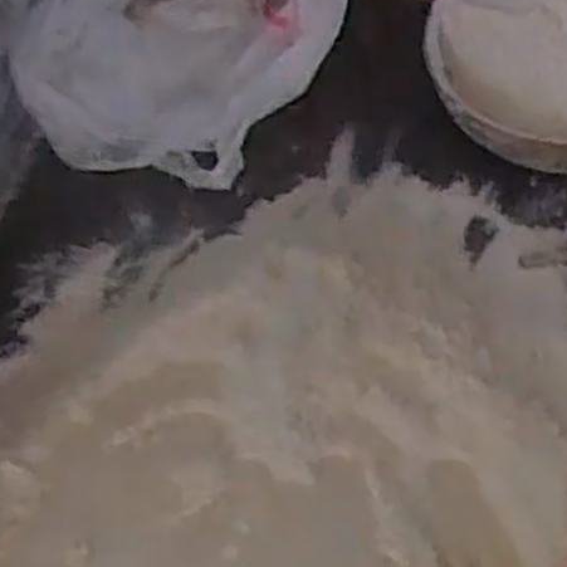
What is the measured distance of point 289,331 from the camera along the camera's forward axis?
1.783 ft

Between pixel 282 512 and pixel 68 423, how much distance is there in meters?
0.131

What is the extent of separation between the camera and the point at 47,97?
0.622 meters

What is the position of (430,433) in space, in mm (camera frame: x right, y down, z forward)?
(79, 80, 509)

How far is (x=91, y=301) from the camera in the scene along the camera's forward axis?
604 millimetres

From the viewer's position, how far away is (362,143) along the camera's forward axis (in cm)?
64.4

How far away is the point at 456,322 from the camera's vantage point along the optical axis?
1.762ft

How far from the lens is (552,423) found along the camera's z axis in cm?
49.2

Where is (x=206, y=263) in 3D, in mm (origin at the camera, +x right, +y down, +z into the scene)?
(-47, -13, 598)

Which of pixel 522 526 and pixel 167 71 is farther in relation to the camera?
pixel 167 71

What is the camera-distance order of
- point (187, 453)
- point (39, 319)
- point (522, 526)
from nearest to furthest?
point (522, 526)
point (187, 453)
point (39, 319)

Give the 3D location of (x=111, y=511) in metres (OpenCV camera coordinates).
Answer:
(-0.090, 0.120, 0.520)

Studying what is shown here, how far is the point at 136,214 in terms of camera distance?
24.88 inches

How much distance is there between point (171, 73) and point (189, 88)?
0.016m

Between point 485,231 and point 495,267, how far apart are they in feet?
0.100

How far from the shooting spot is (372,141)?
0.645 meters

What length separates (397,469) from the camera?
0.506 m

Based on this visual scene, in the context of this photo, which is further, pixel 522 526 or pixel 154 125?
pixel 154 125

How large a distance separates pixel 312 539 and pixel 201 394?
10.5 cm

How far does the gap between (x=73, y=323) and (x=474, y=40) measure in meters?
0.313

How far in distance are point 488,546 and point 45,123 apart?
377 mm

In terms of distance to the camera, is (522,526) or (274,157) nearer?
(522,526)

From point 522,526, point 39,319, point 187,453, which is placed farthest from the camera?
point 39,319
